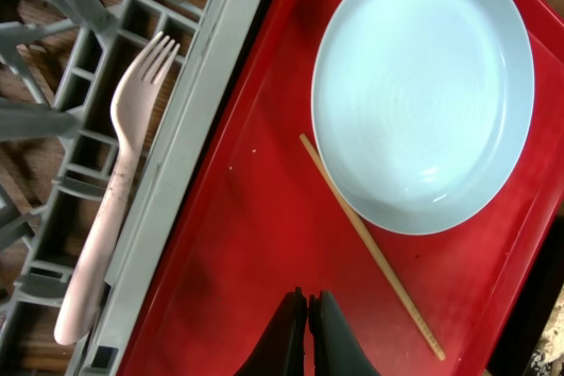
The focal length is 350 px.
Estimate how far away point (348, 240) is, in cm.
25.0
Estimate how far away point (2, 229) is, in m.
0.15
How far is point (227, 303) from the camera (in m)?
0.23
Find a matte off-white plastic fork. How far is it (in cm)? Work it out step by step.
Pixel: (115, 198)
Edge pixels: (62, 345), (157, 33)
Apparent size = sqrt((157 - 62)^2 + (345 - 33)^2) = 326 px
True size: about 15.8 cm
Distance = focal length * true size / apparent size = 350 * 15.8 / 326 = 17.0 cm
